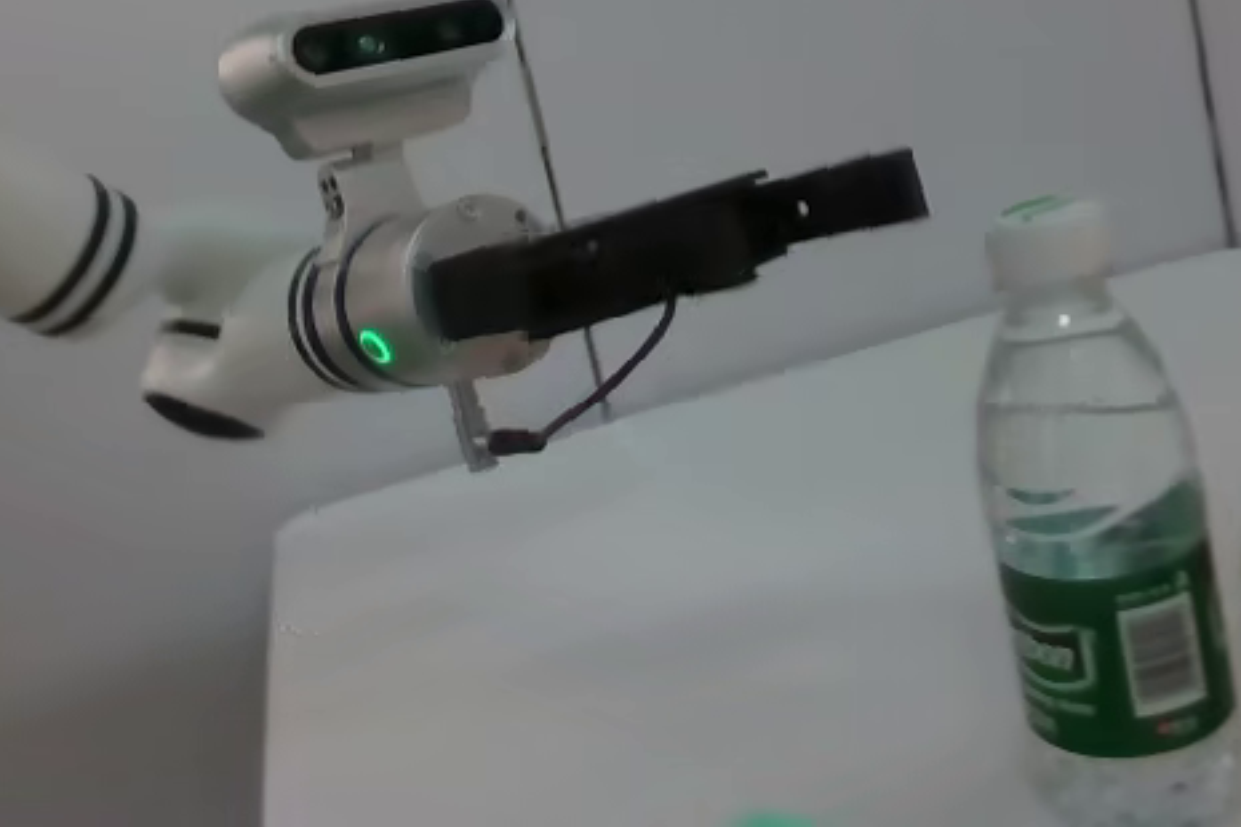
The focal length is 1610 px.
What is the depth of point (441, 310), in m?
0.49
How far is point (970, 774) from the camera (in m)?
0.50
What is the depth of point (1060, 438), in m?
0.44
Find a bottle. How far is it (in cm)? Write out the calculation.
Location: (1087, 449)
Endpoints: (992, 535), (1203, 500)
Size in pixels = sqrt((1203 - 992)^2 + (535 - 500)^2) = 214 px
Actual size ≈ 5.7 cm
Depth = focal length * actual size / size in pixels = 1610 * 5.7 / 214 = 42.9 cm
